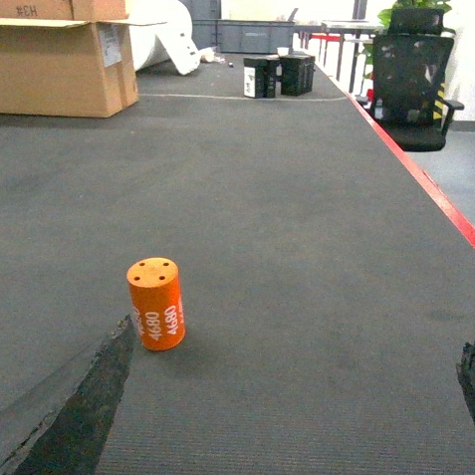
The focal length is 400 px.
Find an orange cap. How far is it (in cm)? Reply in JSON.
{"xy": [153, 276], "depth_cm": 35.7}
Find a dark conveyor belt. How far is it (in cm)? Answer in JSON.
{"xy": [337, 296], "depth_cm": 46.8}
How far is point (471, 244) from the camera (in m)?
0.582
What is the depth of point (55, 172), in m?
0.792
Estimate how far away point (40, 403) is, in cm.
7.2
